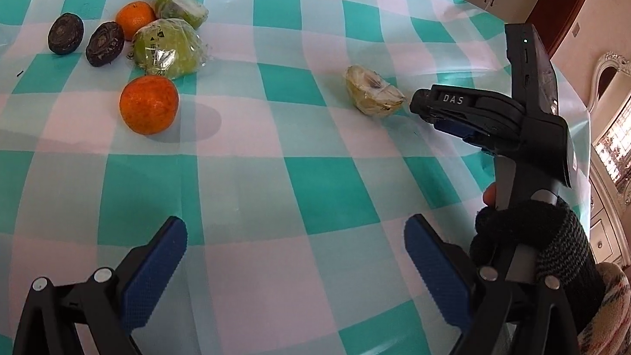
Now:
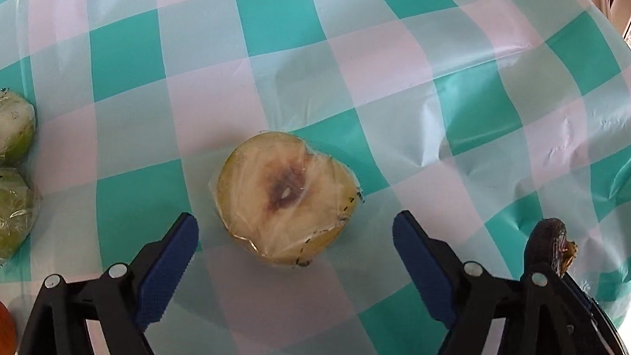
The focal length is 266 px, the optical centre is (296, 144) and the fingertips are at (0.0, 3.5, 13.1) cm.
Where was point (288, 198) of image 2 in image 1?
[377, 87]
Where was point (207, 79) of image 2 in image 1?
[323, 40]
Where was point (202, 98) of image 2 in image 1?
[320, 48]
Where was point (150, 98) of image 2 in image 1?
[289, 38]
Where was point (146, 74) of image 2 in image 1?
[291, 24]
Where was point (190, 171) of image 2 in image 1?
[317, 77]
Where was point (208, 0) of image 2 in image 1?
[327, 0]
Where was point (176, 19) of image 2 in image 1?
[309, 3]
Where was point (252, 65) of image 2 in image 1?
[346, 42]
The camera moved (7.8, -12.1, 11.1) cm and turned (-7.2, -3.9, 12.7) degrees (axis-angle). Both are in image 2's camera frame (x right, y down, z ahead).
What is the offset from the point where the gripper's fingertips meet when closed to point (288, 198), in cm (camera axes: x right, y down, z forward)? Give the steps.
Same point in image 1: (377, 87)
Lens distortion: small
Corrected for the turn = (377, 87) rotated by (7.2, 3.9, -12.7) degrees = (381, 30)
Shift in y = 30 - 198 = -168 px
Pixels from centre = 30 - 144 = -114 px
Depth = (focal length × move down - pixels from centre × move ahead) / shift = (266 × (-12.1) - (-114) × 11.1) / (-168) = (-3218.6 - (-1265.4)) / (-168) = -1953.2 / (-168) = 11.6 cm
Right of the camera = (x - centre x) × depth / focal length = (288 - 296) × 11.6 / 266 = -0.3 cm
Down from the camera = (y - centre y) × depth / focal length = (198 - 144) × 11.6 / 266 = 2.4 cm
Offset = (right, down, depth) - fingertips = (-0.3, 2.4, 11.6) - (0.0, 3.5, 13.1) = (-0.3, -1.1, -1.5) cm
Between the fingers? maybe
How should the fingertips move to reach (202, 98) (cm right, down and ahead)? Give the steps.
Same point in image 1: (320, 48)
Lens distortion: small
Corrected for the turn = (320, 48) rotated by (7.2, 3.9, -12.7) degrees = (313, 2)
Shift in x = 313 - 202 = 111 px
Pixels from centre = 313 - 296 = 17 px
Depth = (focal length × move right - pixels from centre × move ahead) / shift = (266 × 7.8 - 17 × 11.1) / 111 = (2074.8 - 188.7) / 111 = 1886.1 / 111 = 17.0 cm
Right of the camera ≈ -6.4 cm
Down from the camera ≈ -3.1 cm
Offset = (right, down, depth) - fingertips = (-6.4, -3.1, 17.0) - (0.0, 3.5, 13.1) = (-6.4, -6.6, 3.9) cm
Between the fingers? no
